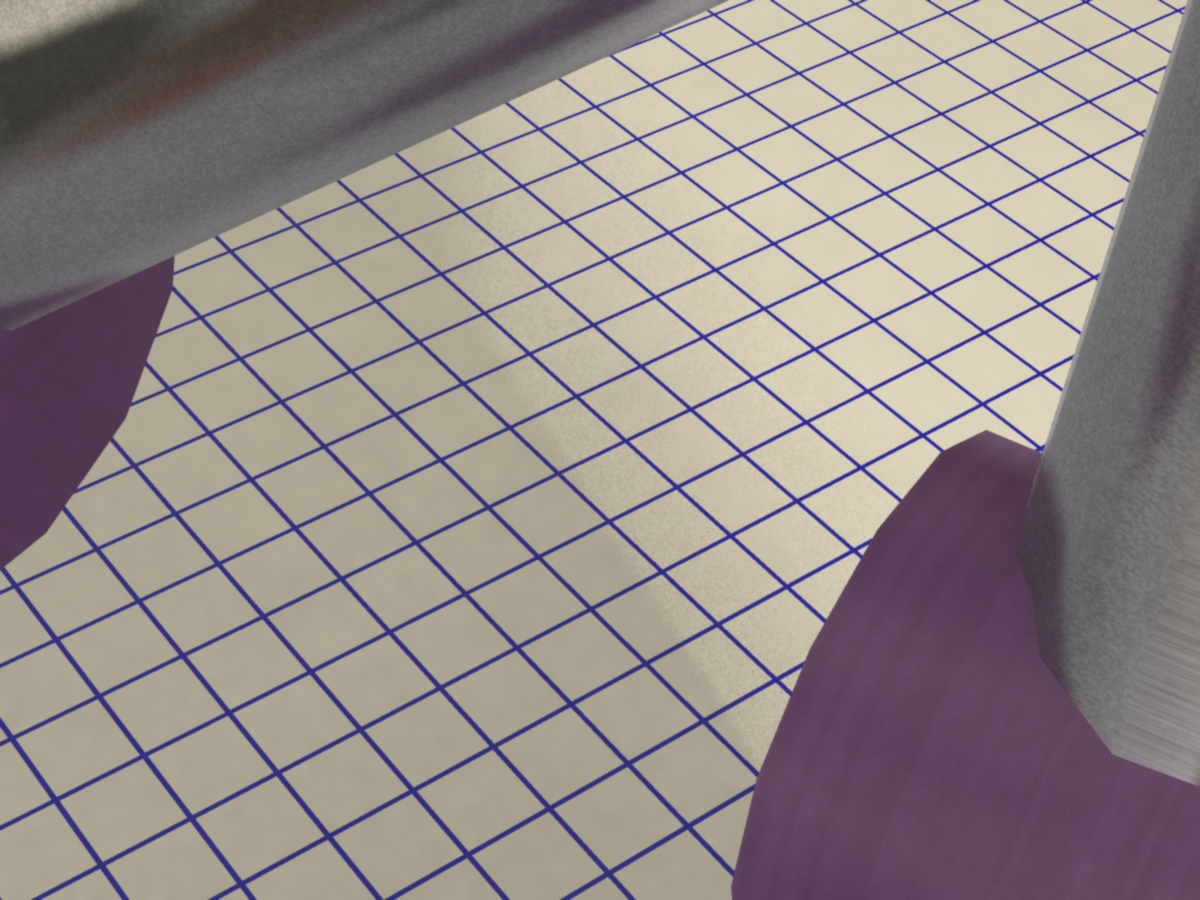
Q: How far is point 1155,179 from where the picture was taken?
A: 276 mm from the camera.
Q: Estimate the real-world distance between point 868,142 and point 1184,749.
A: About 522 mm apart.
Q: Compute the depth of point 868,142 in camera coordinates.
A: Roughly 783 mm from the viewpoint.
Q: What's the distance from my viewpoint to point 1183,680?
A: Close to 279 mm.
